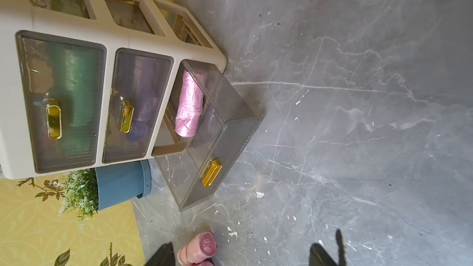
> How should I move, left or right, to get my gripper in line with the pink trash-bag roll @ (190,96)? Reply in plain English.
I'd say left.
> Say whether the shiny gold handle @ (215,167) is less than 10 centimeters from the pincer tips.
No
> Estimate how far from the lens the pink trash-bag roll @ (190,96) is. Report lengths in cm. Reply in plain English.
The camera is 33.5 centimeters from the pink trash-bag roll @ (190,96).
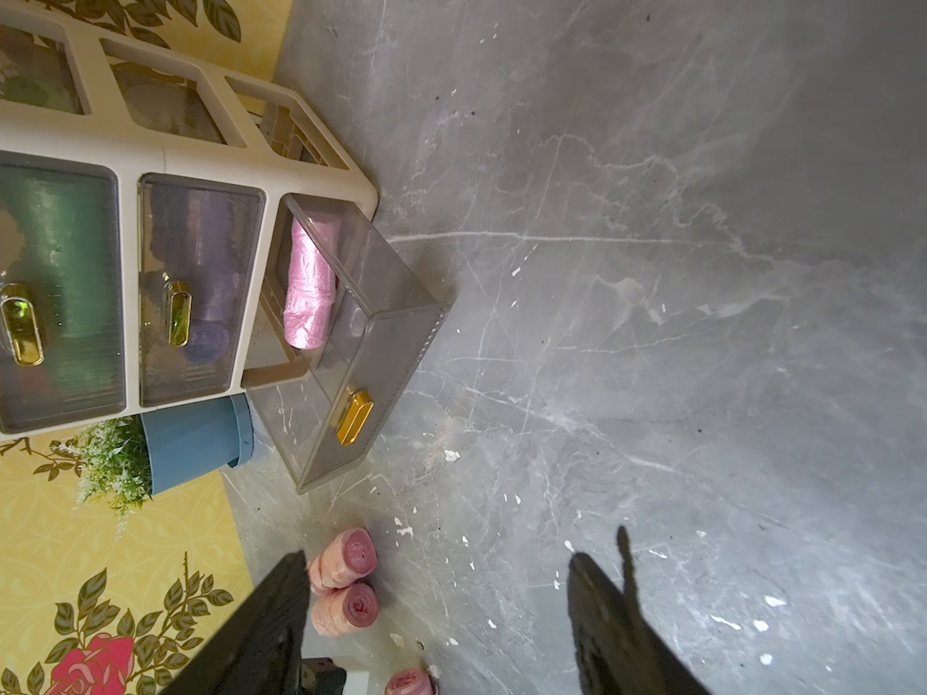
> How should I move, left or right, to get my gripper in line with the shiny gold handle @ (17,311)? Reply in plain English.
I'd say left.
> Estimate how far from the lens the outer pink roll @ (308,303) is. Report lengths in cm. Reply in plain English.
The camera is 32.5 centimeters from the outer pink roll @ (308,303).
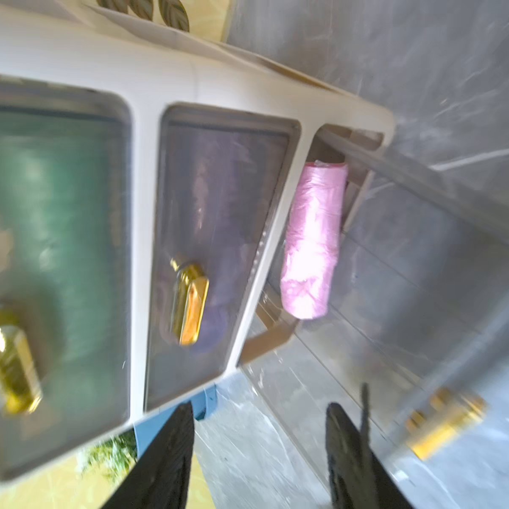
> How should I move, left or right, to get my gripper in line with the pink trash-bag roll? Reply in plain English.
I'd say right.
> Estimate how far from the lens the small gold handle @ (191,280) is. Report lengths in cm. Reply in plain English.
The camera is 14.6 centimeters from the small gold handle @ (191,280).
